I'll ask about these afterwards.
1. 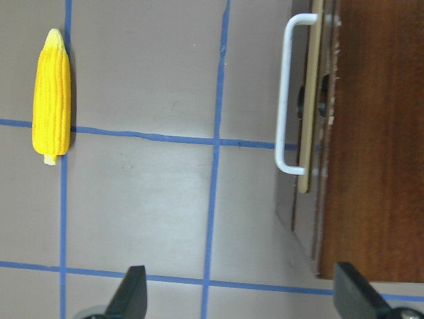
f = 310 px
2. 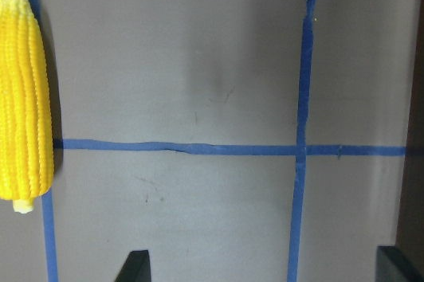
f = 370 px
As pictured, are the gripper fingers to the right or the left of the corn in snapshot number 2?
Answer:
right
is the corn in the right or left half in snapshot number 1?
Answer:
left
